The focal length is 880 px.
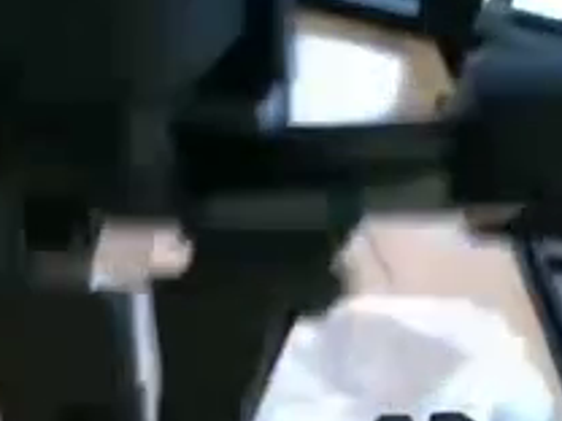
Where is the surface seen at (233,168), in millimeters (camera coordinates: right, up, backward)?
(-7, 6, -146)

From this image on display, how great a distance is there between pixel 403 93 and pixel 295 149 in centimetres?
45.0

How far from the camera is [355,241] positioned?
0.43 metres

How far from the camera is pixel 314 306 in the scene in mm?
143

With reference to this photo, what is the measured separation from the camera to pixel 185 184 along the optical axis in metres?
0.14

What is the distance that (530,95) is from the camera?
0.412 feet

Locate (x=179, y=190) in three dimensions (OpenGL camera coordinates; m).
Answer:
(-0.016, 0.003, -0.142)

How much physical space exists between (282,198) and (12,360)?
0.05m

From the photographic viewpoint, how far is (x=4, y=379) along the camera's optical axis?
14.4 centimetres

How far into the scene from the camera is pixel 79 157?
0.14 metres

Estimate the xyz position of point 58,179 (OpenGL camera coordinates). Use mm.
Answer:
(-34, 4, -136)

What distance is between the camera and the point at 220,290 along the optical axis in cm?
13.7

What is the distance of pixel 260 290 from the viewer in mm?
136

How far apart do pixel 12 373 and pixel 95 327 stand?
1.7 centimetres

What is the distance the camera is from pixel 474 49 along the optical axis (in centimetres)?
65.8

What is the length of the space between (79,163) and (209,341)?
34mm
